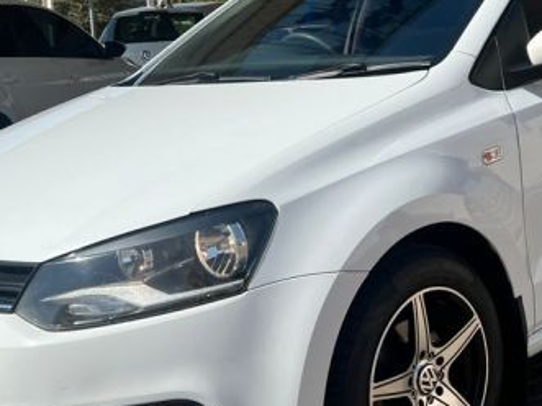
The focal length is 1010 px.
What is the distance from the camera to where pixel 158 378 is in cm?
248

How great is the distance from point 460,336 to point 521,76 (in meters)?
0.87

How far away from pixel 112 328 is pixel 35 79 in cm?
555

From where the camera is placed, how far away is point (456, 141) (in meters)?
2.90

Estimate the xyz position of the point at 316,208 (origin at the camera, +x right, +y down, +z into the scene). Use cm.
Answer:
(12, 1, 259)

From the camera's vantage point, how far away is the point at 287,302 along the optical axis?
2506mm

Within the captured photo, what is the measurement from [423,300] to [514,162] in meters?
0.57

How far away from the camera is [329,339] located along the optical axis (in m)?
2.57

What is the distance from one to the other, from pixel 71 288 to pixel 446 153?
110cm

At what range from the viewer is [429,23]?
3.31m

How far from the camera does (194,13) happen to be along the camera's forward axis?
13.6m

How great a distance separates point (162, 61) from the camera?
408cm

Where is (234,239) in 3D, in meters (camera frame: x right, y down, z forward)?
(-0.09, 0.09, 2.52)

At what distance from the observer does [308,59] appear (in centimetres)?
346

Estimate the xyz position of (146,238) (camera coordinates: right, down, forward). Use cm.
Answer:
(-30, 8, 252)

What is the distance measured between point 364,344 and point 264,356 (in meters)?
0.29

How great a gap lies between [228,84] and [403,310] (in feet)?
3.74

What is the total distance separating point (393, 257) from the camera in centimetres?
274
